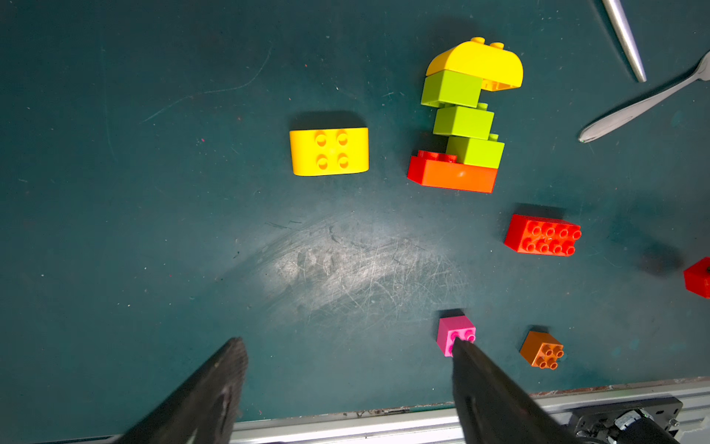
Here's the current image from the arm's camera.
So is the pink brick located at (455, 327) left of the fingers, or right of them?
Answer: right
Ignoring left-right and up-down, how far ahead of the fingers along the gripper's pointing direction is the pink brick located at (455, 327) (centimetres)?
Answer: 12.1
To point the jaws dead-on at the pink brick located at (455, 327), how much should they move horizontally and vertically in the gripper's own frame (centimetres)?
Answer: 11.0 to the right, 13.0 down
